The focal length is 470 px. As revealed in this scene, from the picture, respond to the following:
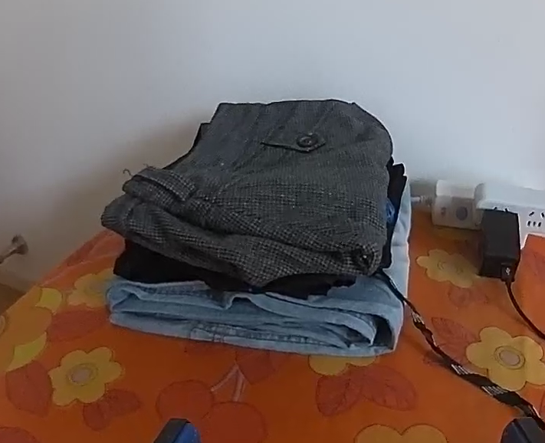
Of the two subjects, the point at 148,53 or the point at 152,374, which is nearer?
the point at 152,374

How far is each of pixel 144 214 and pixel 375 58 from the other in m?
0.314

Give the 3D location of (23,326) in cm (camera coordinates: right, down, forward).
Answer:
(-22.4, 8.1, 36.8)

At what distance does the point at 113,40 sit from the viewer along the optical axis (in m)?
0.642

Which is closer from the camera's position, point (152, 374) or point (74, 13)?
point (152, 374)

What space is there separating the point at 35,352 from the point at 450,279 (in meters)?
0.378

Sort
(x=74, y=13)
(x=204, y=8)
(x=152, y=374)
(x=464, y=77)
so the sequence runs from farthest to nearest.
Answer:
(x=74, y=13), (x=204, y=8), (x=464, y=77), (x=152, y=374)

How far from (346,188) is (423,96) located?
20.5cm

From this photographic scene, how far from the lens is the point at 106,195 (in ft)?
2.499

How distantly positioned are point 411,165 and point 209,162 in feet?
0.778

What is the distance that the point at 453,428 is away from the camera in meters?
0.270

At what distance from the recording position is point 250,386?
31.2cm

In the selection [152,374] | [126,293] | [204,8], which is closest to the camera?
[152,374]

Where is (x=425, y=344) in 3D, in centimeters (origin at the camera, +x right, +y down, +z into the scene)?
(11.9, 9.5, 34.5)

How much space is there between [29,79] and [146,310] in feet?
1.963

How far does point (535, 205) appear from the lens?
0.434m

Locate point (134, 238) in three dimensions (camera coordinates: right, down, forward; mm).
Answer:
(-115, 11, 379)

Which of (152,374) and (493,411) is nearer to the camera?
(493,411)

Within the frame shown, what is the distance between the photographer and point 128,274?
0.386m

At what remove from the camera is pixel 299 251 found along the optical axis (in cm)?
33.2

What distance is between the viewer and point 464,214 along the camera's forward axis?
50.6 cm

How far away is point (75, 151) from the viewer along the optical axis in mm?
754
